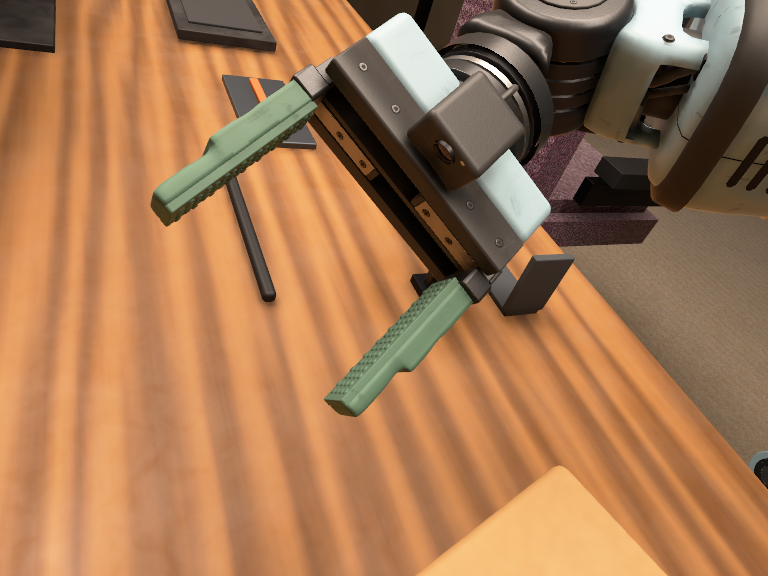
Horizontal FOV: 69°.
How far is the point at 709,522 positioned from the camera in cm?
51.0

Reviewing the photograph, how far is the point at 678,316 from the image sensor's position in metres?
2.170

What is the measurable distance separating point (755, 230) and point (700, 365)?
148.1 cm

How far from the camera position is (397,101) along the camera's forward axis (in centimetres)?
22.7

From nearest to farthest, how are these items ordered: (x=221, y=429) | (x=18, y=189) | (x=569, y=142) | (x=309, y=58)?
1. (x=221, y=429)
2. (x=18, y=189)
3. (x=309, y=58)
4. (x=569, y=142)

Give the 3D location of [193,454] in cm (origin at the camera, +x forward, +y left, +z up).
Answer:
(42.2, 14.5, -12.7)

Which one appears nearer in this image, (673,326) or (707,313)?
(673,326)

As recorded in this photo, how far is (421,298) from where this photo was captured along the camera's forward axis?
25.0cm

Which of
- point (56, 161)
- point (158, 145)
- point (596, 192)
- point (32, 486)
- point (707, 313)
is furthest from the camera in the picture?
point (707, 313)

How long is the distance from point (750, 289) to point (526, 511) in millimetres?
2790

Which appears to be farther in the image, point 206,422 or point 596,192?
point 596,192

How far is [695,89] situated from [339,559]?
0.363 m

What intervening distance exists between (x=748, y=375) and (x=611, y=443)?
1837 millimetres

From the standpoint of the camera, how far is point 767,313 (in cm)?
238.1

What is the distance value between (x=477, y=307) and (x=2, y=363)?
1.510ft

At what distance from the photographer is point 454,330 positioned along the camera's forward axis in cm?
60.6

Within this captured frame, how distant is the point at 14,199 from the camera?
1.860 ft

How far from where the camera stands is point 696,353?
2023mm

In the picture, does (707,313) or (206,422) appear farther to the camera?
(707,313)

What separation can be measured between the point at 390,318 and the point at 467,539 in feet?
1.310

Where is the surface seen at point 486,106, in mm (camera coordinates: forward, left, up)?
(219, -40, 72)

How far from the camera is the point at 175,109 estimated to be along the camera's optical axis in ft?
2.568

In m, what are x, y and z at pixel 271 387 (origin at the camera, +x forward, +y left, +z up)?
(0.486, 0.099, -0.087)
